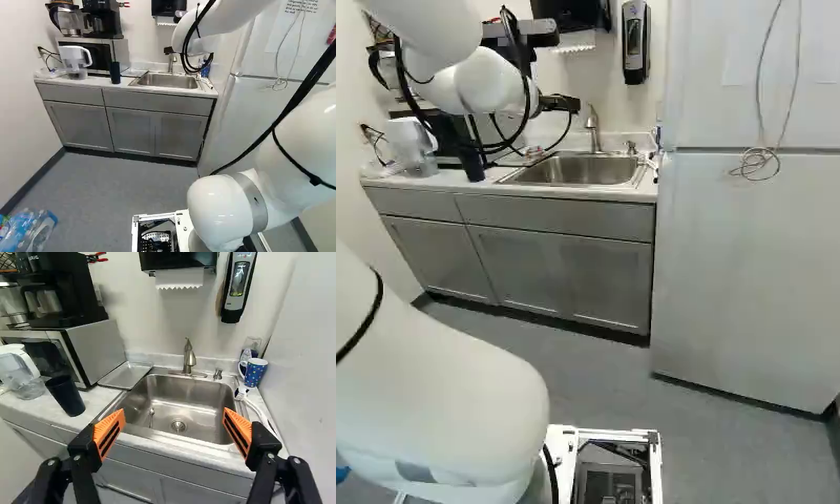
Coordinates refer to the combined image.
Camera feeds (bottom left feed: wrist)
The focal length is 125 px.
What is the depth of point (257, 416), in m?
0.52
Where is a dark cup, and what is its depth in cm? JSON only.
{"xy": [65, 396], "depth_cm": 46.8}
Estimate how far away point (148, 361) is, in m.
0.92
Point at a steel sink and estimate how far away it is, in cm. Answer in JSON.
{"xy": [181, 402], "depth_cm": 84.4}
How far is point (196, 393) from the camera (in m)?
0.79
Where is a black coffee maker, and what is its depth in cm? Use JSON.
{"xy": [55, 283], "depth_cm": 51.7}
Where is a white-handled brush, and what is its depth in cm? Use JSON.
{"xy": [255, 407], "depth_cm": 54.1}
